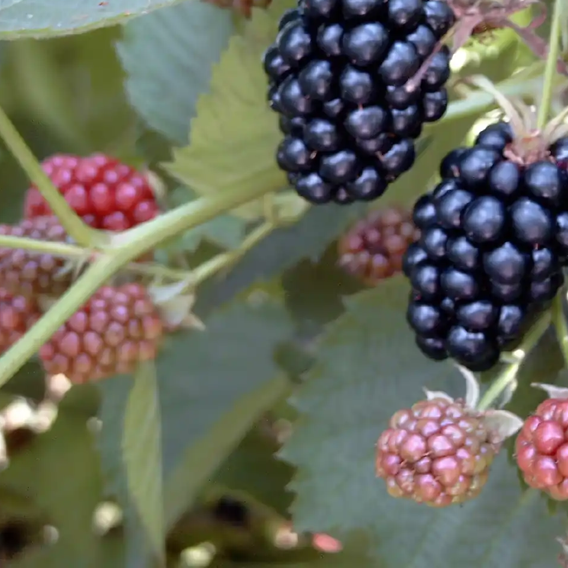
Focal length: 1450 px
What is the distance between the camera and the red raspberry-like fruit located at <96, 191>? Tell me briefly.
=> Roughly 0.178 meters.
Check which of the surface at <412, 434> and the surface at <173, 44> is farther from the camera. Answer in a sentence.
=> The surface at <173, 44> is deeper.
Give the depth of the surface at <370, 98> relative to the camera. Answer in a sentence.
=> That's 0.141 meters.
For this image, determine the depth of the surface at <179, 66>. Tell me briefly.
=> Depth: 0.202 meters.
